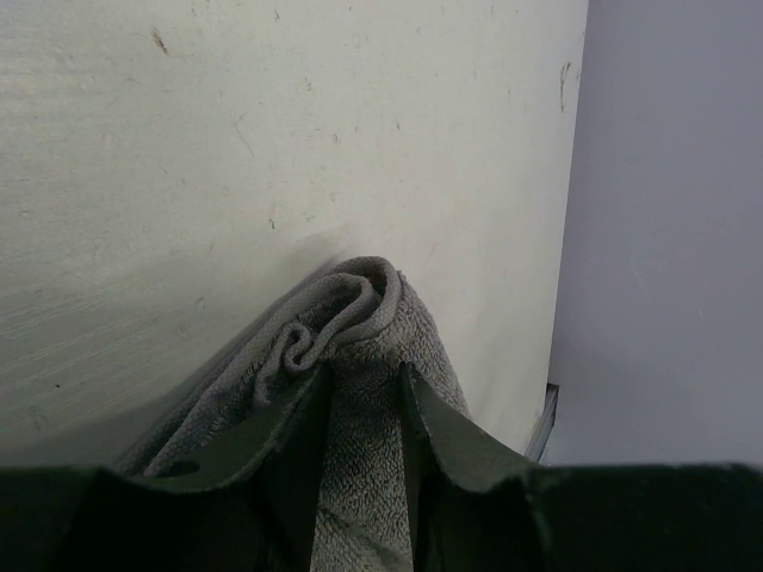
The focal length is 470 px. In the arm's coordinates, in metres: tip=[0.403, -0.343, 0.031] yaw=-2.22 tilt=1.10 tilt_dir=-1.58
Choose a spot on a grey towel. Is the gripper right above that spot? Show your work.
Grey towel: pixel (359, 321)
Going straight down, the gripper lands at: (363, 366)
Error right in the picture ≈ 0.002 m
Error up in the picture ≈ 0.014 m
Picture right, in the arm's axes = (cos(yaw), sin(yaw)) = (cos(-2.22), sin(-2.22)) = (-0.605, -0.797)
Picture up, in the arm's axes = (-sin(yaw), cos(yaw)) = (0.797, -0.605)
Move = error right × picture right + error up × picture up = 0.002 × (-0.605, -0.797) + 0.014 × (0.797, -0.605) = (0.010, -0.010) m
New position = tip + move = (0.403, -0.343) + (0.010, -0.010) = (0.413, -0.353) m
Distance to move = √(0.010² + (-0.010)²) = 0.014 m
Lined up (within 0.02 m)? 0.014 < 0.02, so yes
